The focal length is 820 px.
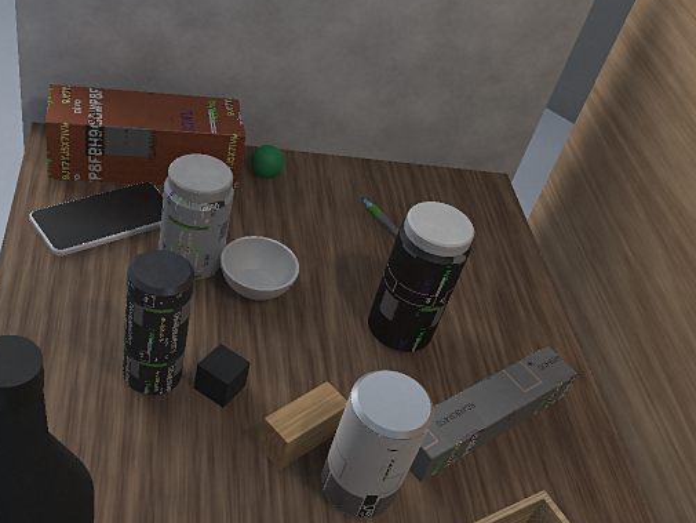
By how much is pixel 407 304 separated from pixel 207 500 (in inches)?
10.32

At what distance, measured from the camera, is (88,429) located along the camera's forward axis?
0.682 m

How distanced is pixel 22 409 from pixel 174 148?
58.5cm

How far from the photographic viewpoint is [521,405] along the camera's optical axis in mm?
765

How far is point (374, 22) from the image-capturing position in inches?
37.26

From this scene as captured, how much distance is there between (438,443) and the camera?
709 millimetres

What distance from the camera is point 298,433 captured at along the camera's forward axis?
0.680 m

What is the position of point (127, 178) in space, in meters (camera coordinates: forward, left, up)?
(0.925, 0.249, 0.093)

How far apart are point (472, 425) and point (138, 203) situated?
1.419ft

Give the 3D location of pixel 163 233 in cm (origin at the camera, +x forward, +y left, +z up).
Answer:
(81.3, 18.4, 2.7)

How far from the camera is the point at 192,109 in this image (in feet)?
3.059

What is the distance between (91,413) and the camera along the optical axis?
0.695 metres

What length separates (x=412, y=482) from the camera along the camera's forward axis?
2.358 feet

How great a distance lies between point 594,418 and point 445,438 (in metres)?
0.196
